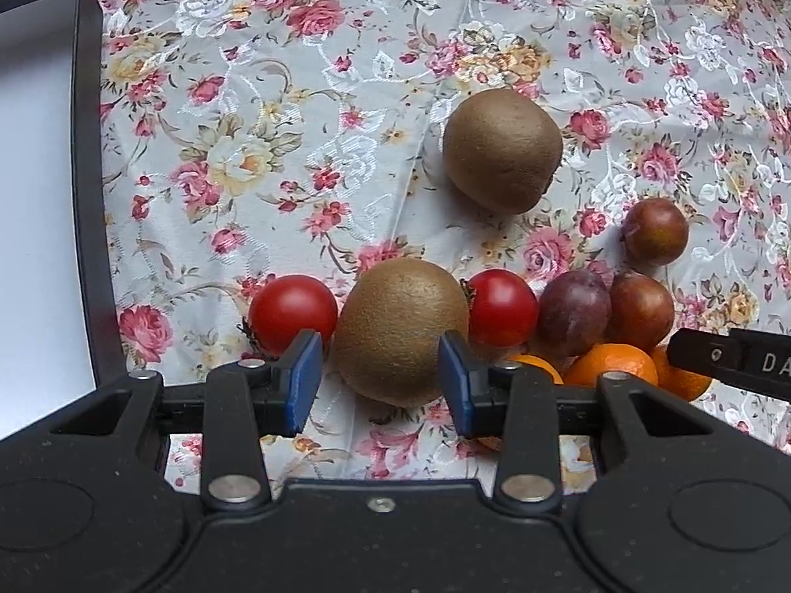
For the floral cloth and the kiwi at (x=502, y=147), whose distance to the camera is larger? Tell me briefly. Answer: I think the floral cloth.
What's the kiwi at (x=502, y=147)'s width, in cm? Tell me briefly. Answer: Best guess: 5.2 cm.
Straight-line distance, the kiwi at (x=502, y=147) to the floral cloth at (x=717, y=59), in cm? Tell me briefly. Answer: The distance is about 23.5 cm.
